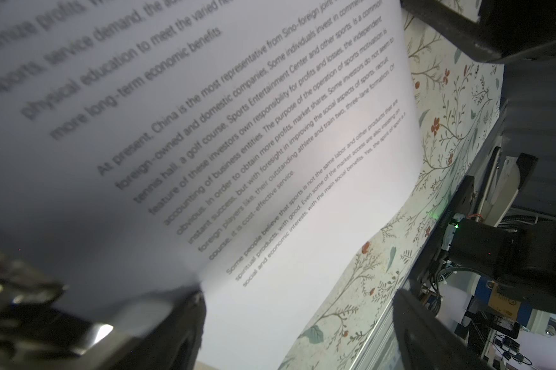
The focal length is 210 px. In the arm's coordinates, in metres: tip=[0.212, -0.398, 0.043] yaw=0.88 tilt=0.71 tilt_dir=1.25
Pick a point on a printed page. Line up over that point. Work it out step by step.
Printed page: pixel (206, 132)
Where the gripper would land: (264, 271)
Offset right in the picture ≈ -0.025 m
Offset up in the picture ≈ 0.068 m
Picture right, in the arm's axes = (cos(yaw), sin(yaw)) = (cos(0.88), sin(0.88)) = (0.637, 0.771)
Picture up, in the arm's axes = (-sin(yaw), cos(yaw)) = (-0.771, 0.637)
Move = offset right * picture right + offset up * picture up = -0.025 * (0.637, 0.771) + 0.068 * (-0.771, 0.637) = (-0.068, 0.024) m
Goal = tip + move = (0.212, -0.398) + (-0.068, 0.024) = (0.144, -0.374) m
Distance to move = sqrt((-0.068)^2 + 0.024^2) = 0.072 m
Lined up before the move (within 0.02 m)? 0.072 >= 0.02, so no
